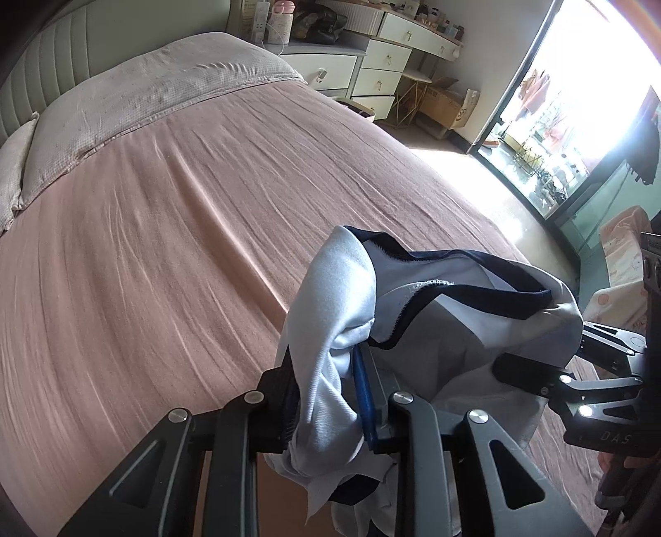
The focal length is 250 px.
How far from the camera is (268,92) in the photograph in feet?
1.269

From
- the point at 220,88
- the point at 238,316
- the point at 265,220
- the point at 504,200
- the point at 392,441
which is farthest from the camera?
the point at 504,200

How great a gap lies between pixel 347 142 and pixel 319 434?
0.367 m

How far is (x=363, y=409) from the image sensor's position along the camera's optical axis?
0.246 ft

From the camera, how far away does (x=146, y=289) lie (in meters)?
0.194

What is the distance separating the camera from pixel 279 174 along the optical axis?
282mm

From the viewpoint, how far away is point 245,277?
21.7 cm

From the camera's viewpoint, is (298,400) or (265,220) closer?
(298,400)

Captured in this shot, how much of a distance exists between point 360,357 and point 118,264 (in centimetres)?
25.3

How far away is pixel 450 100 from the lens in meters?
1.072

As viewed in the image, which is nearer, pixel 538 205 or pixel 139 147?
pixel 139 147

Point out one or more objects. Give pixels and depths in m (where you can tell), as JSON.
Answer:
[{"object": "pink bed", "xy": [186, 247], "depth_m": 0.220}, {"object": "white shirt", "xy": [417, 330]}]

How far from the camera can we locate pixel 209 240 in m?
0.228

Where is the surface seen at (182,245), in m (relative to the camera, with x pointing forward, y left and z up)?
(0.220, 0.143, 0.034)

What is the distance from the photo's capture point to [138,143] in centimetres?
28.2

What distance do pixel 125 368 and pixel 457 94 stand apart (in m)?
1.793

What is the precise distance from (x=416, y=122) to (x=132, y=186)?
66.80 inches

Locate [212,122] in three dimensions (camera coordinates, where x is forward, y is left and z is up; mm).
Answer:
(320, 183, 253)
